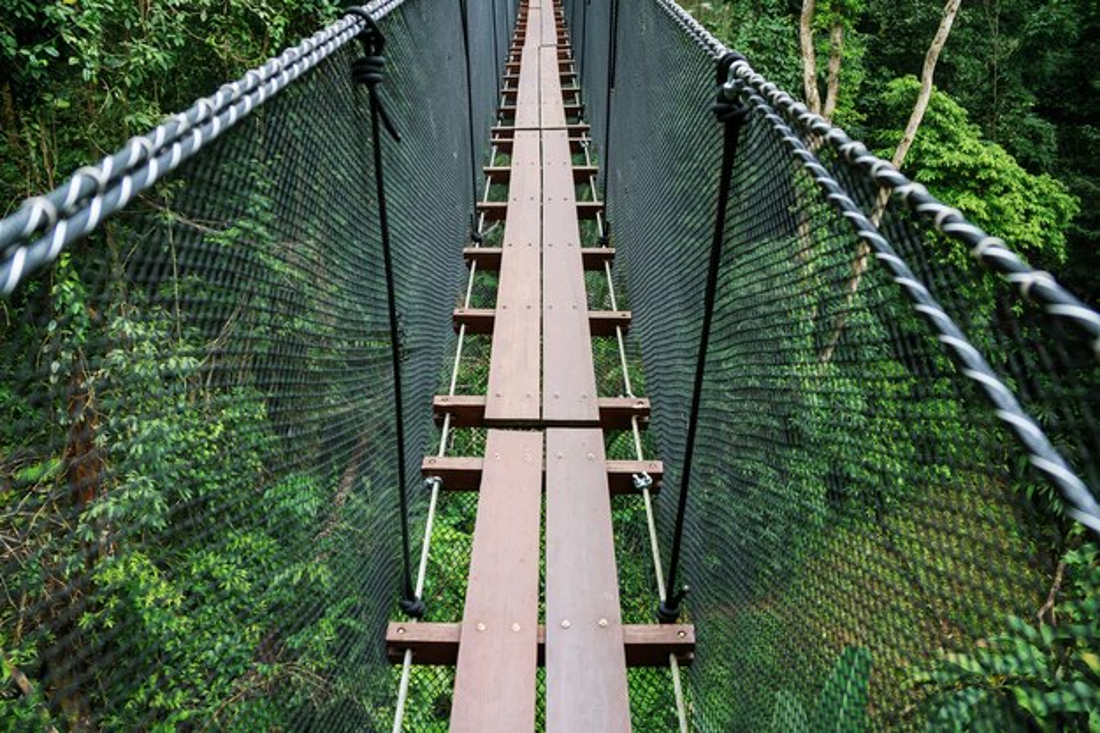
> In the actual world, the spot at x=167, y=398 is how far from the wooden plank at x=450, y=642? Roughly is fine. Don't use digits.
seventy-three centimetres
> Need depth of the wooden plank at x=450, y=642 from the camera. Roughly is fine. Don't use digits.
one hundred fifty-eight centimetres
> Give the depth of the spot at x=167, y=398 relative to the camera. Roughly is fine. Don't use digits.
one hundred nineteen centimetres
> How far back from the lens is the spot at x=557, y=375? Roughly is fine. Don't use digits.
two hundred centimetres
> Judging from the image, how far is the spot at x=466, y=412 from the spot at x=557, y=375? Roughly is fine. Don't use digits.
twenty-four centimetres
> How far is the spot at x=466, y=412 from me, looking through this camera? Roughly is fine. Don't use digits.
one hundred ninety-eight centimetres
